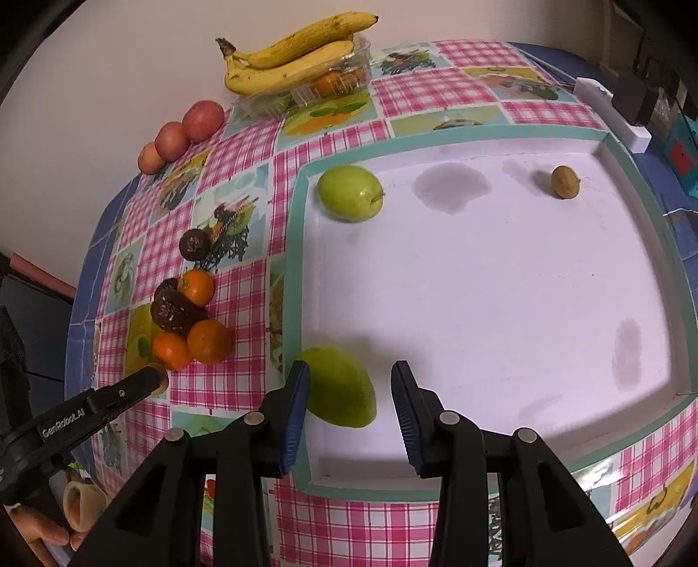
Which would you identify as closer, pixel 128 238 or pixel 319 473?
pixel 319 473

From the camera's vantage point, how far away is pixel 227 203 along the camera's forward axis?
259mm

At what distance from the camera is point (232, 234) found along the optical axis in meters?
0.241

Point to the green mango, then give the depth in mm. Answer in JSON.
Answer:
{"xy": [343, 393], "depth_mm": 128}

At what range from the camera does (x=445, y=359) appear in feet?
0.475

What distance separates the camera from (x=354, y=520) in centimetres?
12.8

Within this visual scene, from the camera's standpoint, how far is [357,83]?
0.252 metres

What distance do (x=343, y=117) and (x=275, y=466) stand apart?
297 mm

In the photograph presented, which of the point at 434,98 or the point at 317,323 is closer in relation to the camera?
the point at 317,323

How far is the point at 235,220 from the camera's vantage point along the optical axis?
24.6 cm

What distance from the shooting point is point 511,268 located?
14.6 centimetres

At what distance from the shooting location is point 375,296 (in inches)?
6.71

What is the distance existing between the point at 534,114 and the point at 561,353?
0.738ft

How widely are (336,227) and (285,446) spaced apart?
0.527ft

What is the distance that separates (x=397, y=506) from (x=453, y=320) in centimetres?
12.1

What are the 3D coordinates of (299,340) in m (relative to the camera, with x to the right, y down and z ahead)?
(-0.029, 0.025, 0.161)

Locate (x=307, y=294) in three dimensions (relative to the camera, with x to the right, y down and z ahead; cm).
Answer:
(-2.7, -0.4, 18.0)

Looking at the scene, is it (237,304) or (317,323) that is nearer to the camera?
(317,323)

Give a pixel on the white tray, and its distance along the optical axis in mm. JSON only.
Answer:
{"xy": [301, 262], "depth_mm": 181}
